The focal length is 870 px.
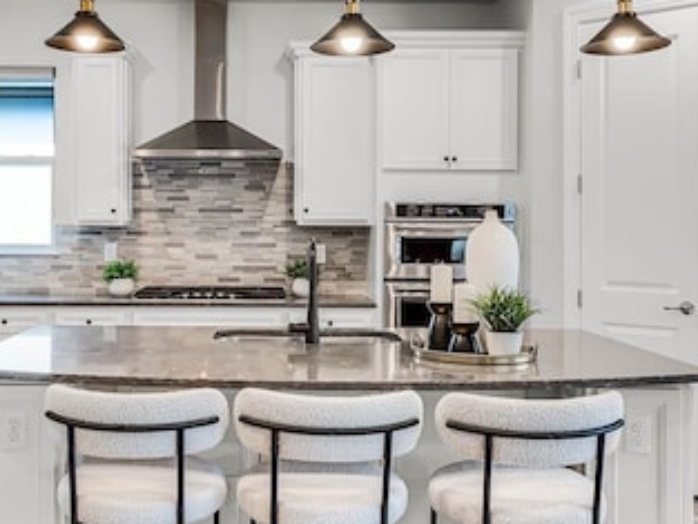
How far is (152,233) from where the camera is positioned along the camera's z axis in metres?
5.53

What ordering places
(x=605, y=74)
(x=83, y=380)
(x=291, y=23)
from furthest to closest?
(x=291, y=23)
(x=605, y=74)
(x=83, y=380)

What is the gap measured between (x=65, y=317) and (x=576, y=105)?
3.06m

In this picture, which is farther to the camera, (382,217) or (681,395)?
(382,217)

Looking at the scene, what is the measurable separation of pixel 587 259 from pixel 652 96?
893 millimetres

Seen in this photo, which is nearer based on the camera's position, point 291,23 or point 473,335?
point 473,335

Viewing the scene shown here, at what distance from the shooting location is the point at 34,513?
2.63 m

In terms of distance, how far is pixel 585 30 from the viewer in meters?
4.74

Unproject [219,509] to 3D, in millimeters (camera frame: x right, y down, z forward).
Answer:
(-380, 720, 2535)

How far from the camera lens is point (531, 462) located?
233 cm

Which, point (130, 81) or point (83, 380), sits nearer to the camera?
point (83, 380)

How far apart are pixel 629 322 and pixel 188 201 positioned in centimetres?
272

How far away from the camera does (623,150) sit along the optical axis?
4.63 metres

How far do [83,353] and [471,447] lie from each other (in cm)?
128

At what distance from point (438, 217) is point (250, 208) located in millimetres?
1274

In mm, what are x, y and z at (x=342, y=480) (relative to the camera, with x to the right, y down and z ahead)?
(-24, 610, 2468)

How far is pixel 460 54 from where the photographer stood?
5.09 m

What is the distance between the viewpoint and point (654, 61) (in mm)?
4524

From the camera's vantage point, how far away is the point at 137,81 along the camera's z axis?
549 cm

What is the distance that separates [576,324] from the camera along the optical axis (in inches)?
188

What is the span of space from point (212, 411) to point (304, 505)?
34 centimetres

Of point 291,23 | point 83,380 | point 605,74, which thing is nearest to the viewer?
point 83,380

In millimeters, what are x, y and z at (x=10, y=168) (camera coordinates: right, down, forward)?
(-2210, -608, 5439)
